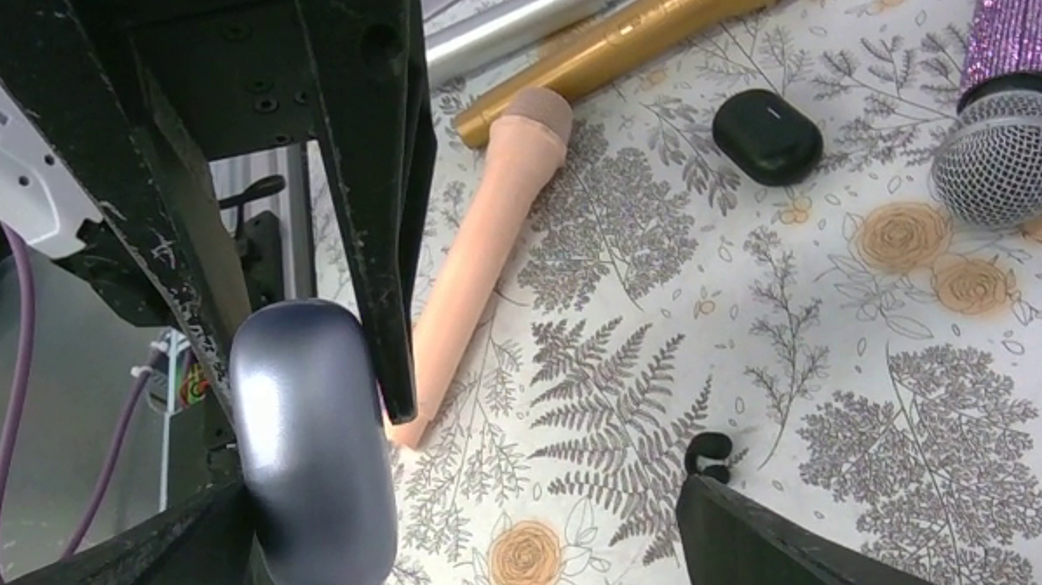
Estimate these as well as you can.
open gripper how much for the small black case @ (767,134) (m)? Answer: About 0.038 meters across.
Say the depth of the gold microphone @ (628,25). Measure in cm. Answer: Its depth is about 46.0 centimeters.
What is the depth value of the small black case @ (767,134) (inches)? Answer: Close to 15.2 inches.
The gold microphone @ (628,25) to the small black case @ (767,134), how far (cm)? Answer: 13.1 centimeters
